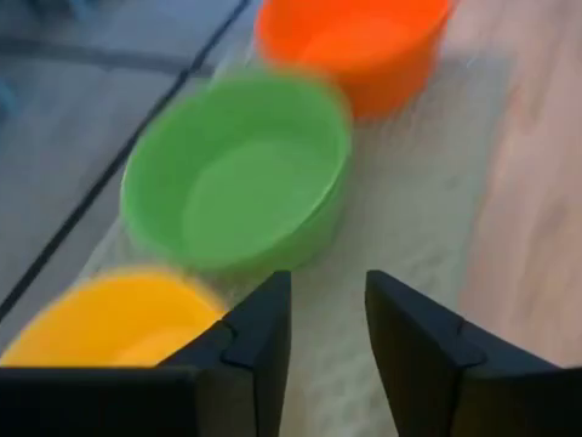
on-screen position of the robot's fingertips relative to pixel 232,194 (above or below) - below
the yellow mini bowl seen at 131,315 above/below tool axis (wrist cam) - down by 1.7 in
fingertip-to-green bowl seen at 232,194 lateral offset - left by 1.9 in
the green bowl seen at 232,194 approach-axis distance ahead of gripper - 4.9 in
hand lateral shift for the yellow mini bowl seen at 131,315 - left by 3.3 in
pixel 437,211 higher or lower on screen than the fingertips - higher
